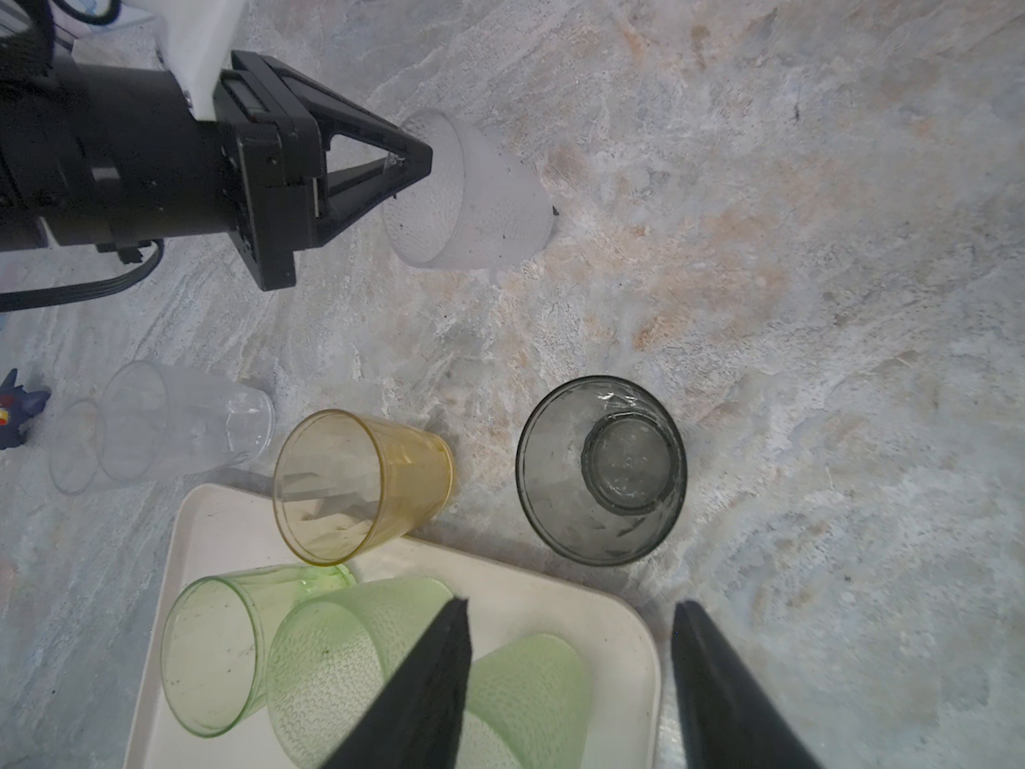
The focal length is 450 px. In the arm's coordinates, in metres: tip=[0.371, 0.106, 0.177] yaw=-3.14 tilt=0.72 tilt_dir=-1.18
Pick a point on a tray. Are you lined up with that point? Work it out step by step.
Tray: at (223, 530)
Where the gripper would land if lowered straight down: (636, 548)
Error right in the image: about -0.340 m
Error up in the image: about -0.017 m (measured parallel to the ground, though from here the point appears above the landing spot)
Image right, in the arm's axes = (cos(yaw), sin(yaw)) = (cos(-3.14), sin(-3.14)) = (-1.000, -0.002)
Image up, in the arm's axes = (-sin(yaw), cos(yaw)) = (0.002, -1.000)
Move = error right * image right + error up * image up = -0.340 * (-1.000, -0.002) + (-0.017) * (0.002, -1.000) = (0.340, 0.018) m
New position = tip + move = (0.371, 0.106) + (0.340, 0.018) = (0.711, 0.124) m
Length of the move = sqrt(0.340^2 + 0.018^2) = 0.340 m
Lined up (within 0.02 m)? 0.340 >= 0.02, so no
